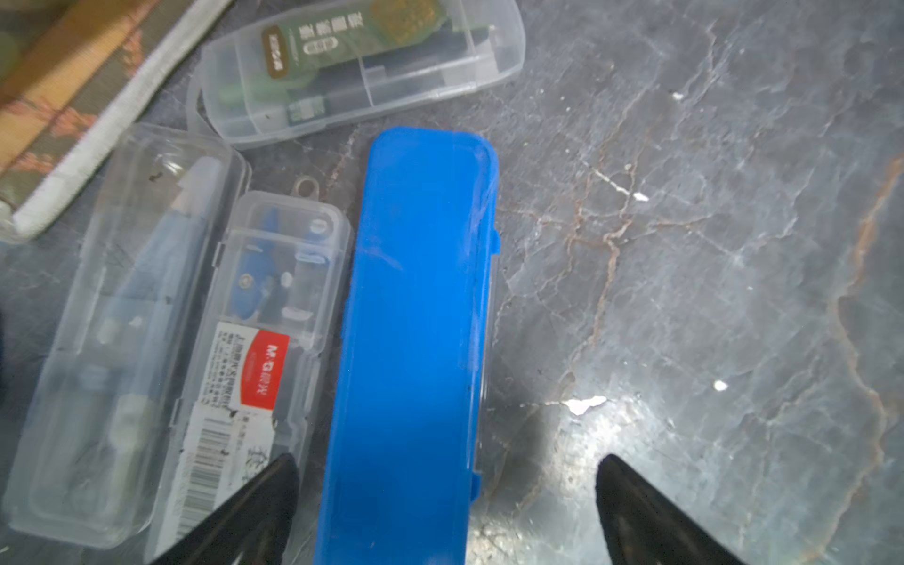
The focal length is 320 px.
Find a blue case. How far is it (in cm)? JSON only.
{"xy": [403, 481], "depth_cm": 10.5}
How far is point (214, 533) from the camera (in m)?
0.064
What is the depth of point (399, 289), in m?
0.113
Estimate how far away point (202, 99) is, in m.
0.136
